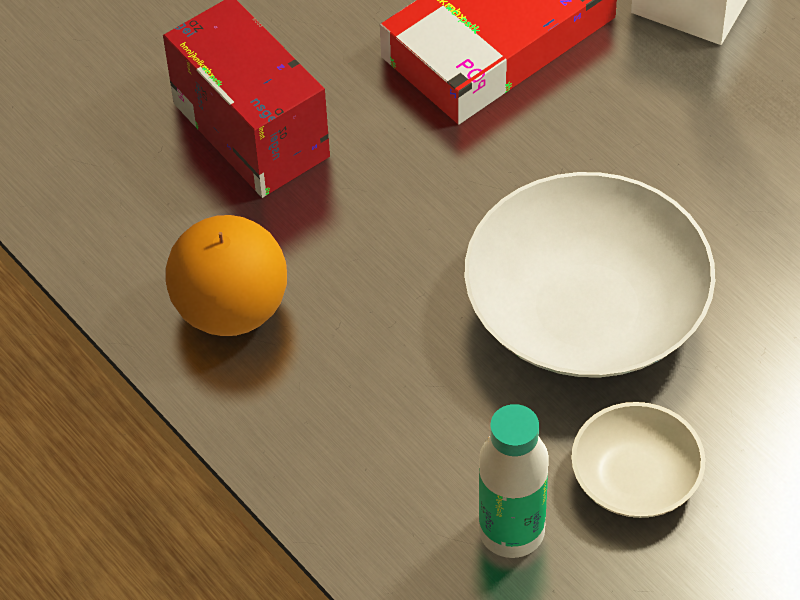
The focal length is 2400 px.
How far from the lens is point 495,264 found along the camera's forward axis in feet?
5.538

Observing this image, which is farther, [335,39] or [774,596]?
[335,39]

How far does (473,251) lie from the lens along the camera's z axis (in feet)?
5.473

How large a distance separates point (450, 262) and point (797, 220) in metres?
0.253

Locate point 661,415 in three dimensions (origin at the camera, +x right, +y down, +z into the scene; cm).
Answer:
(17.6, 7.8, 161.6)

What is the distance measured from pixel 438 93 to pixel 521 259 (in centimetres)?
16.1

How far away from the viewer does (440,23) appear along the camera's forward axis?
5.895 ft

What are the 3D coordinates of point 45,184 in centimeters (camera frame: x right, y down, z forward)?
(-26.1, -8.5, 176.7)

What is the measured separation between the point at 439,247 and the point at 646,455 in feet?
0.742

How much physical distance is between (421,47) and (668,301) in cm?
27.6

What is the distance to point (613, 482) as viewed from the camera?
1604 millimetres

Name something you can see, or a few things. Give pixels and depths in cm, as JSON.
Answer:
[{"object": "bottle", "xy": [513, 483], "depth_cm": 150.2}, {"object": "box", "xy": [247, 96], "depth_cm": 170.8}]

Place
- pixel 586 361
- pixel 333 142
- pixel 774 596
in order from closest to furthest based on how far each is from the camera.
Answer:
pixel 774 596 → pixel 586 361 → pixel 333 142

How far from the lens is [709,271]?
165.2 cm

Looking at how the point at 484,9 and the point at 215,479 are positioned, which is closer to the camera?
the point at 215,479

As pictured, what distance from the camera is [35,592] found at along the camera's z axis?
2.625 metres

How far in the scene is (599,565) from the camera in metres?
1.573

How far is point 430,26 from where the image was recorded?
1.795 metres
